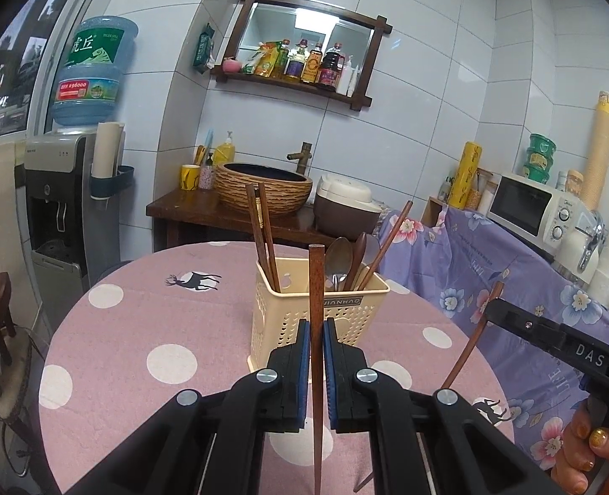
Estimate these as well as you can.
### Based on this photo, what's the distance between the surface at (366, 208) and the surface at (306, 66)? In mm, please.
Just about 727 mm.

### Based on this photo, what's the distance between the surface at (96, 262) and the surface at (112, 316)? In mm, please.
Just about 607 mm.

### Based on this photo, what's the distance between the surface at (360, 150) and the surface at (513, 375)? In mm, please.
Just about 1171 mm.

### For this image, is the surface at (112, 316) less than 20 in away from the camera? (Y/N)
Y

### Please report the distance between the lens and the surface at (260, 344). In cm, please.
26.7 cm or so.

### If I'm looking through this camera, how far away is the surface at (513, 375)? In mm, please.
It's about 528 mm away.

